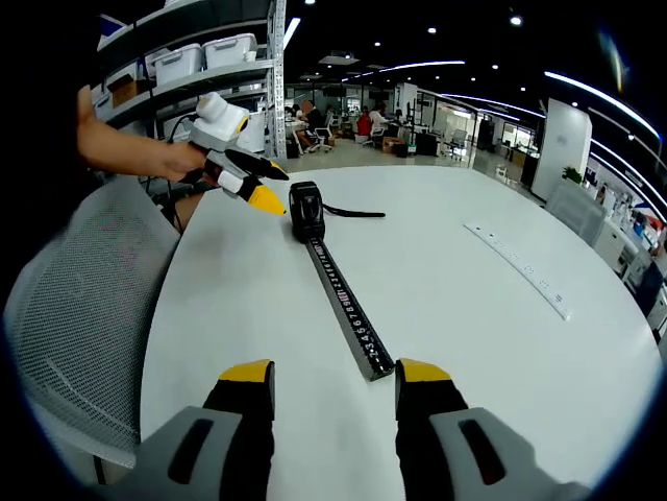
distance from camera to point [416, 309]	245 millimeters
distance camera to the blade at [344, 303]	240 millimeters
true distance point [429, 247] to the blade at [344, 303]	192 millimeters
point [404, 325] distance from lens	228 millimeters
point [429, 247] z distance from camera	344 millimeters
